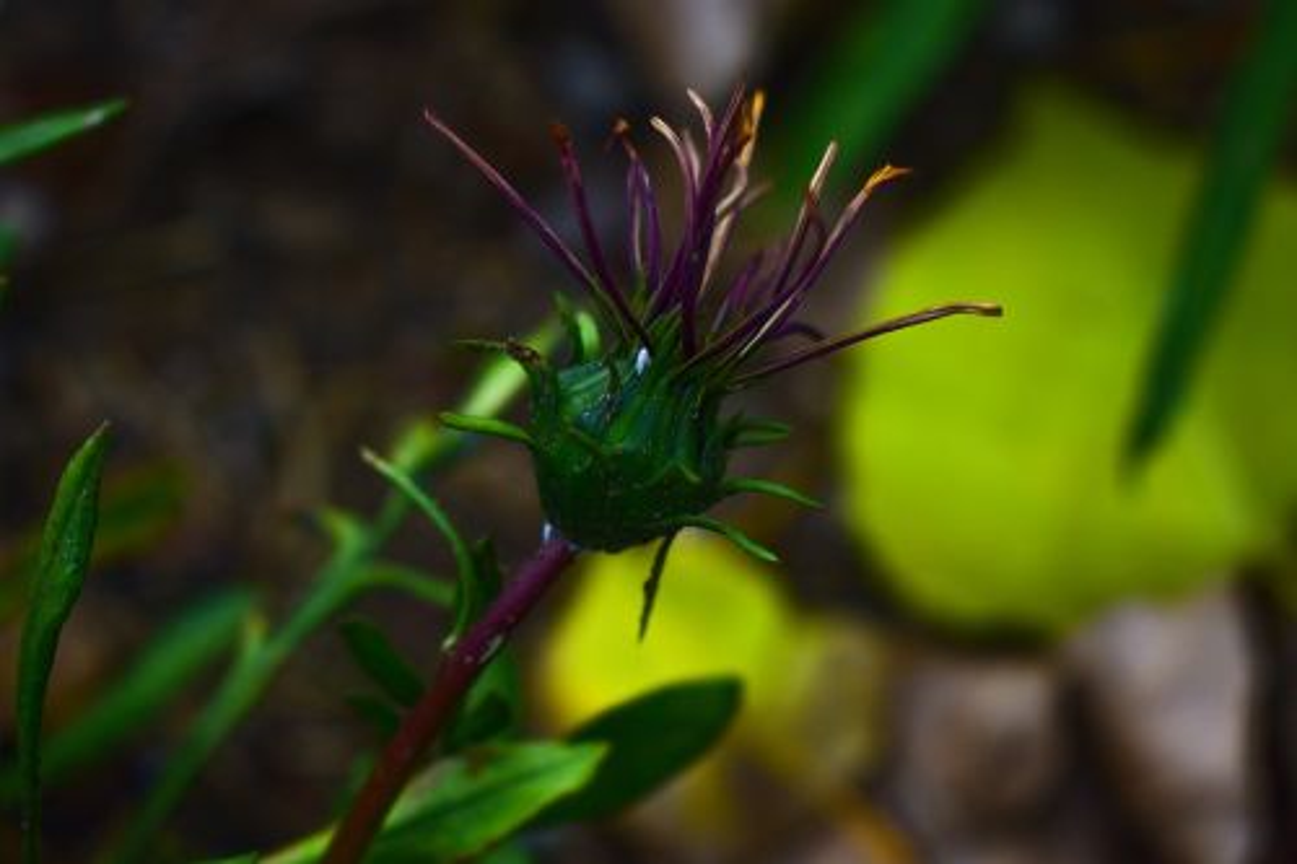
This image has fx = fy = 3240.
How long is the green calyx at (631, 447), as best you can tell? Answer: I make the green calyx at (631, 447) about 23 mm.
